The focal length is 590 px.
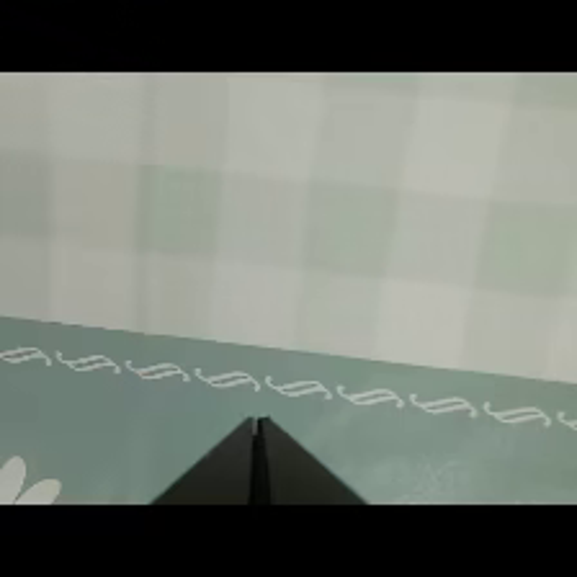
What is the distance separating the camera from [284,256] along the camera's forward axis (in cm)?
28.4

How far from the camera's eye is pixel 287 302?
0.29m

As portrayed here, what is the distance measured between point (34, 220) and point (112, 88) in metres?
0.07

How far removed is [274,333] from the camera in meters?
0.30

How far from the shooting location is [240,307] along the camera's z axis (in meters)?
0.29

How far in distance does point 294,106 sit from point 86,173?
10.1 cm

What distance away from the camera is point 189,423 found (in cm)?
31.1

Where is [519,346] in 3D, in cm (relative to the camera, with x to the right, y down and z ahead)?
(13.2, 1.3, 29.1)

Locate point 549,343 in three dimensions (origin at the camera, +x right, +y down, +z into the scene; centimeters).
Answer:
(14.6, 1.1, 28.9)

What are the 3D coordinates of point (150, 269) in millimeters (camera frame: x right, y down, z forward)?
(-49, -25, 290)

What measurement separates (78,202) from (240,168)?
0.08 metres

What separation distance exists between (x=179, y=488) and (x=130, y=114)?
0.19 m

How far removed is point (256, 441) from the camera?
0.17 meters

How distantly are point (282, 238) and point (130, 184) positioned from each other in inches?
2.99

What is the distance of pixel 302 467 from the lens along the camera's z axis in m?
0.15

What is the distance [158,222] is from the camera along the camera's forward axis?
0.28 meters

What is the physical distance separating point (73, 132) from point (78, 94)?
1.7cm

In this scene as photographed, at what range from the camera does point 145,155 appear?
27.4 cm
